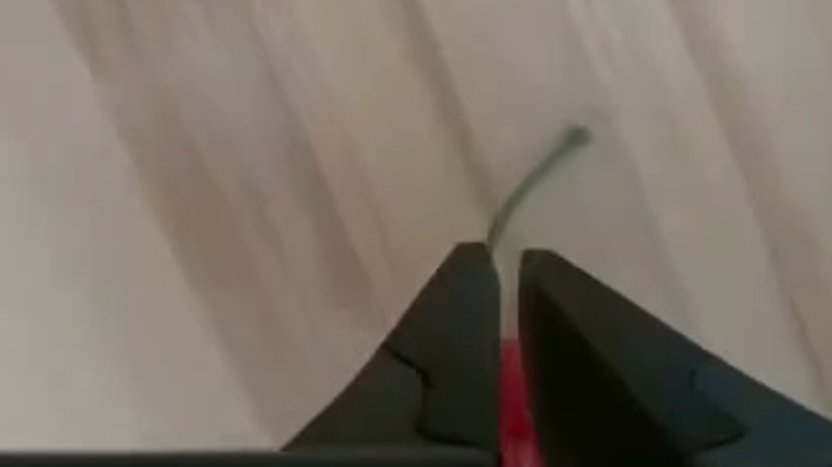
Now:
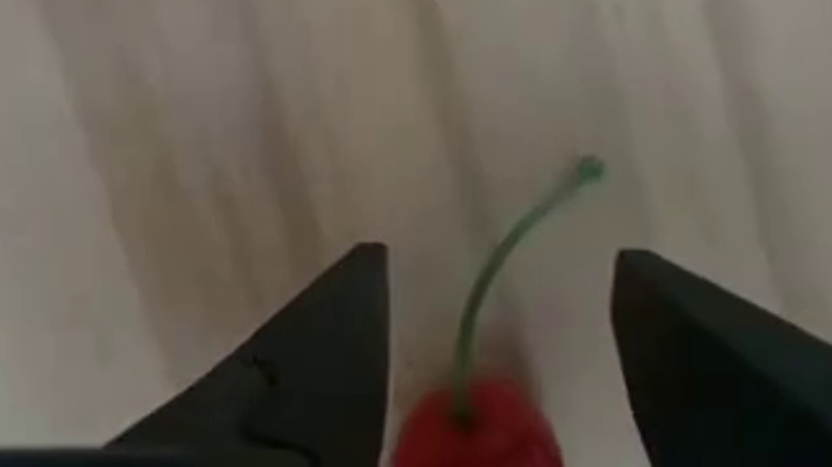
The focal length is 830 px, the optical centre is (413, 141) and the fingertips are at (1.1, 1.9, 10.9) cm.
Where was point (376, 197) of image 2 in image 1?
[394, 192]
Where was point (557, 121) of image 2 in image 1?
[545, 108]
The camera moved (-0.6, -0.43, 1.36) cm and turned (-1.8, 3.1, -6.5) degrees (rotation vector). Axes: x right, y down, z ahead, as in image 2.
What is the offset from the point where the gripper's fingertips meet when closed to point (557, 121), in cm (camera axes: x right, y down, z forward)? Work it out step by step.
Same point in image 1: (545, 108)
Lens distortion: small
With the camera's turn undone = (545, 108) rotated by (1.8, -3.1, 6.5) degrees = (504, 95)
Disparity in x = 504 - 557 = -53 px
Pixels from centre = 504 - 413 = 91 px
Depth = (focal length * move right - pixels from centre * move ahead) / disparity = (830 * (-0.6) - 91 * 1.36) / (-53) = (-498 - 123.76) / (-53) = -621.76 / (-53) = 11.7 cm
Right of the camera = (x - centre x) * depth / focal length = (557 - 413) * 11.7 / 830 = 2.0 cm
Down from the camera = (y - centre y) * depth / focal length = (121 - 141) * 11.7 / 830 = -0.3 cm
Offset = (right, down, depth) - fingertips = (2.0, -0.3, 11.7) - (1.1, 1.9, 10.9) = (0.9, -2.2, 0.8) cm
Is that point where the fingertips would close? maybe
